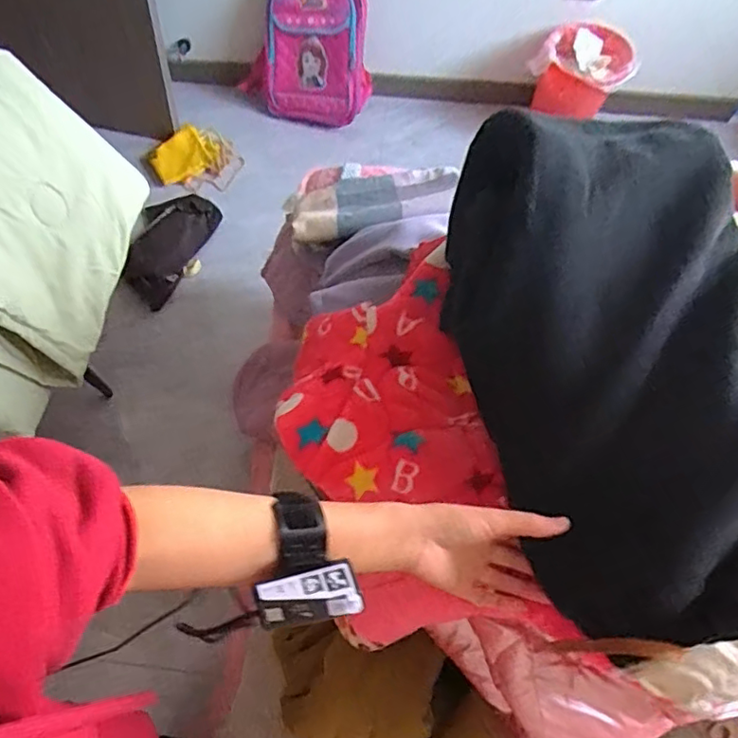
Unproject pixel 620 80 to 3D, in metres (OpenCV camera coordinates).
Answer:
(0.646, -0.753, 1.843)

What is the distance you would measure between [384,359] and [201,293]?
3.583 ft

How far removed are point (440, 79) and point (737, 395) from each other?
5.680 feet

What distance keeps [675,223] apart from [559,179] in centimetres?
10.1

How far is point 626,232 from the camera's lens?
1.691ft

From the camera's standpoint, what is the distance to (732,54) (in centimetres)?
200.5

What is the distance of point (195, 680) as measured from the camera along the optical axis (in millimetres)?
1121

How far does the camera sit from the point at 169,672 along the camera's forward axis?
1068 mm

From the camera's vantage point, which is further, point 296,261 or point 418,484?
point 296,261

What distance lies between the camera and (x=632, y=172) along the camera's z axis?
1.787 feet

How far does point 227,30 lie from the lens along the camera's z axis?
1.864 metres

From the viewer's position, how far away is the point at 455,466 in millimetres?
574

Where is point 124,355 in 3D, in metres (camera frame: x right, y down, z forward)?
(-0.626, -0.030, 1.395)

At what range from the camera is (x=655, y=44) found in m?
1.984

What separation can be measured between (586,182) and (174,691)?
1168 mm

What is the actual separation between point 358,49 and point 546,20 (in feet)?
1.722

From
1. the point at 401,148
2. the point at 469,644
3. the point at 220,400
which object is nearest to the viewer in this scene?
the point at 469,644

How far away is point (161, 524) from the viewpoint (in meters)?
0.347

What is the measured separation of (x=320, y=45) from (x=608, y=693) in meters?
1.909

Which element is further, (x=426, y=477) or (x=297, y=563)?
(x=426, y=477)

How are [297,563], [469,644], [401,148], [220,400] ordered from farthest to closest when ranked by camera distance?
[401,148] → [220,400] → [469,644] → [297,563]

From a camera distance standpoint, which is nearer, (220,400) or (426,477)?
(426,477)

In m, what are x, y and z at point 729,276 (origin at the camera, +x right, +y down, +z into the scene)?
(0.272, -0.064, 0.519)
